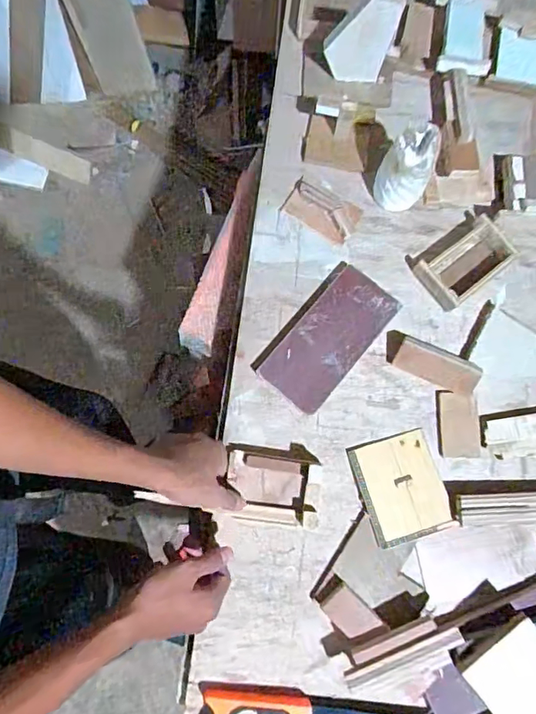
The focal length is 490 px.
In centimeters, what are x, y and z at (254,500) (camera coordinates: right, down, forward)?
(-1.6, 17.5, 59.4)

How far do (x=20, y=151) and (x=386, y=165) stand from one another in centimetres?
124.7

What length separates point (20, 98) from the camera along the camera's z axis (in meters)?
1.595

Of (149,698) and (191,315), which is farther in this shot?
(149,698)

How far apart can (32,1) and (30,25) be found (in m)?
0.075

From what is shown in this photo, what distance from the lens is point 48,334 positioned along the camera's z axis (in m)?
1.459

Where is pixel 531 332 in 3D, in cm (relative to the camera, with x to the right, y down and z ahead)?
(35.5, -3.3, 65.6)

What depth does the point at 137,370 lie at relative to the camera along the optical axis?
1.409 m

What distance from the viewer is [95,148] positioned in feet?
4.886

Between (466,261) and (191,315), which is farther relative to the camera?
(191,315)

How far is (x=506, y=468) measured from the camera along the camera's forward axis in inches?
24.20

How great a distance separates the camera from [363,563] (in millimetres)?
587

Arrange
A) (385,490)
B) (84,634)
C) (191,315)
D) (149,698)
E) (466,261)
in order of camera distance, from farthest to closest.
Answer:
(149,698)
(191,315)
(466,261)
(385,490)
(84,634)

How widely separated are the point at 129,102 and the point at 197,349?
46.19 inches

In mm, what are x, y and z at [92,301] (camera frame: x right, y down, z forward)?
(-536, -171, 1492)

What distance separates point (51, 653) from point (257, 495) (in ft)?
0.867

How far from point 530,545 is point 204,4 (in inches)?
62.91

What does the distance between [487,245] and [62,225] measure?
1.284 m

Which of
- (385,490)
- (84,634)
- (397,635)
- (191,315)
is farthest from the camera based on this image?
(191,315)

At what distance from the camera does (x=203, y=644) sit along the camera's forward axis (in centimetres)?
57.4

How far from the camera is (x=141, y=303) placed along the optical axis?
4.844 feet

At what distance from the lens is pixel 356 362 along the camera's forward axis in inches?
24.69
